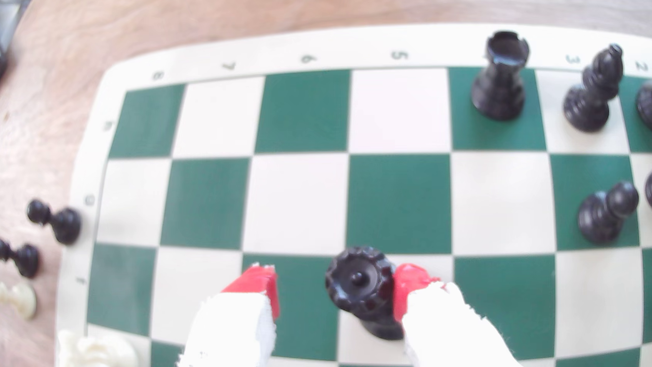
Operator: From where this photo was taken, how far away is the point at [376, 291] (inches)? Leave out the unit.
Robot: 4.5
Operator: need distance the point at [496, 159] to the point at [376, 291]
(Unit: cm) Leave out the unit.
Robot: 7.6
